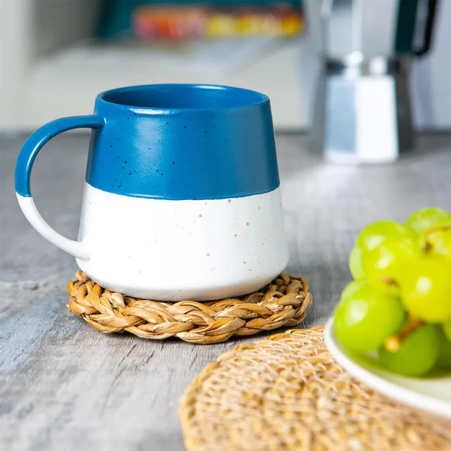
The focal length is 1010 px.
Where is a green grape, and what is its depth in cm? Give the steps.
Pixel: (367, 318)
Edges: (338, 338), (397, 297)
Size in the image = √((397 − 338)² + (338 − 297)²) = 72 px
Actual size ≈ 2.6 cm
Depth = focal length × actual size ÷ size in the image = 1010 × 2.6 ÷ 72 = 36.5 cm
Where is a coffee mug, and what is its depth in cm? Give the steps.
Pixel: (173, 192)
Edges: (19, 156), (281, 219)
Size in the image = √((281 − 19)² + (219 − 156)²) = 269 px
Actual size ≈ 12.1 cm
Depth = focal length × actual size ÷ size in the image = 1010 × 12.1 ÷ 269 = 45.4 cm
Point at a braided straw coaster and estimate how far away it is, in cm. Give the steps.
Pixel: (192, 314)
Edges: (72, 312), (309, 306)
Size in the image = √((309 − 72)² + (312 − 306)²) = 237 px
Actual size ≈ 10.8 cm
Depth = focal length × actual size ÷ size in the image = 1010 × 10.8 ÷ 237 = 46.0 cm
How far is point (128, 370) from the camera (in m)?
0.439
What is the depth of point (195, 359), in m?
0.448
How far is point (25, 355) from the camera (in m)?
0.453
